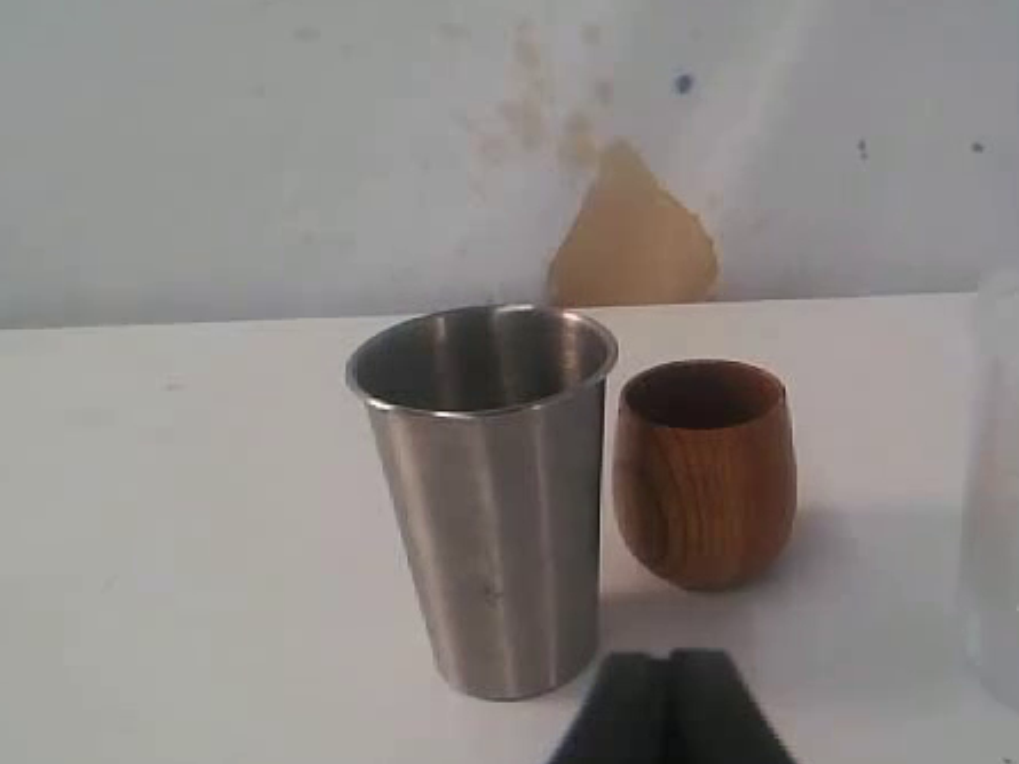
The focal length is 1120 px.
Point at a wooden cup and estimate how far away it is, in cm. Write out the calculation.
Pixel: (704, 447)
Edges: (705, 360), (705, 589)
Span in the image = 589 − 360 = 229 px
True span ≈ 9.4 cm
Depth = focal length × true span / span in the image = 1120 × 9.4 / 229 = 46.0 cm
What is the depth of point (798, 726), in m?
0.39
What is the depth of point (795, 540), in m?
0.49
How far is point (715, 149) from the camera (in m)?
0.71
